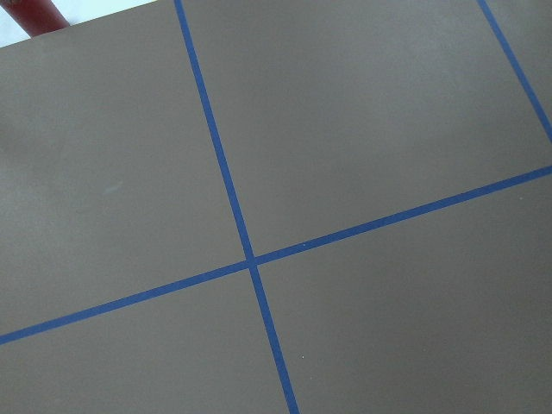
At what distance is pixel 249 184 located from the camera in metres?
0.50

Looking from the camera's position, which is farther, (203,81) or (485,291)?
(203,81)

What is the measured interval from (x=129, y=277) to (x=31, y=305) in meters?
0.12

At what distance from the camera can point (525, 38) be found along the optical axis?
1.732 feet

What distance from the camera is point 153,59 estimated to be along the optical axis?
547 millimetres

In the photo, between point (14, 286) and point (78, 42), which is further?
point (78, 42)

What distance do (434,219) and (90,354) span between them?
42.9 cm

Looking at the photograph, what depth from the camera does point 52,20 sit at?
651 millimetres

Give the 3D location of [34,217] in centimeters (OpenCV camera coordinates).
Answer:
(-30.2, 1.1, 50.2)

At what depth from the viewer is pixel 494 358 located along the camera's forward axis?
0.44m

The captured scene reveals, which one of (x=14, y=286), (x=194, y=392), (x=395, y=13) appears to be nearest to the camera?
(x=194, y=392)

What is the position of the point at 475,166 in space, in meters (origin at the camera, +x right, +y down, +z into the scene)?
(0.243, -0.053, 0.490)

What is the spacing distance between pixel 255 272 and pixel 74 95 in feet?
1.13

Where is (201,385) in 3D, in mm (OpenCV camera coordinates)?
(-83, 195, 446)

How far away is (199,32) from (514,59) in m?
0.42

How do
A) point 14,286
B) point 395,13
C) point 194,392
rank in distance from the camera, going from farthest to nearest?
point 395,13
point 14,286
point 194,392

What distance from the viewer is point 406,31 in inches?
21.21

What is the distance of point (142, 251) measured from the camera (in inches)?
19.09

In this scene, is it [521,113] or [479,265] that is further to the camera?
[521,113]

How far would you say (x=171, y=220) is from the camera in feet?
1.61

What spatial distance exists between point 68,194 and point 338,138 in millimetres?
348

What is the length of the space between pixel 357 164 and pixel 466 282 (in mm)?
186

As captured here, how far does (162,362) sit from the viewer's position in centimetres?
45.3
